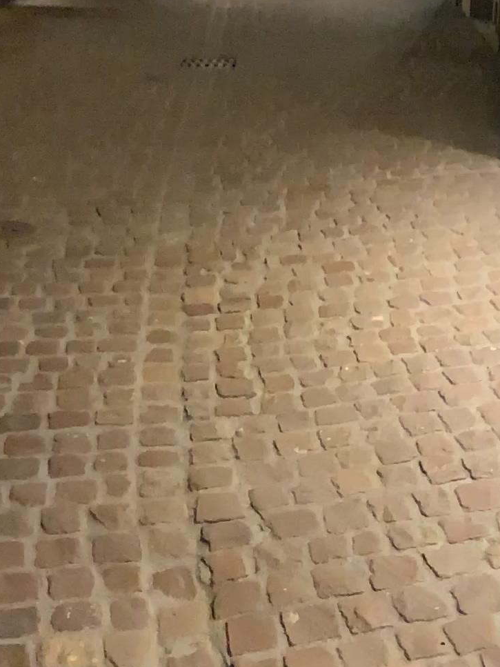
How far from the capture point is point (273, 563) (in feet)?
7.06

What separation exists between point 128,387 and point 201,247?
1.02 meters

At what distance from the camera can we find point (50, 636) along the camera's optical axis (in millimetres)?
1965

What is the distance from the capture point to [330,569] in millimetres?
2125

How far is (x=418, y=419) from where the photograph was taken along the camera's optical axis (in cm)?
261

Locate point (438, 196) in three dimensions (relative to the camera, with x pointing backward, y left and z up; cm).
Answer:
(-410, -71, 52)

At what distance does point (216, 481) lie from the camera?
2426mm

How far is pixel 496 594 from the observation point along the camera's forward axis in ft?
6.62

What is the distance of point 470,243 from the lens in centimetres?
363

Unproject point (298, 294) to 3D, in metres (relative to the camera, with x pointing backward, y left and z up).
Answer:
(-3.33, -0.15, 0.12)

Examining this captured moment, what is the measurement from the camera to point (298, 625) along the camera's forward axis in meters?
1.99

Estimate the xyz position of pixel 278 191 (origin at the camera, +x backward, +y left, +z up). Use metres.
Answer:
(-4.26, -0.11, 0.56)

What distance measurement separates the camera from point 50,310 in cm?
325
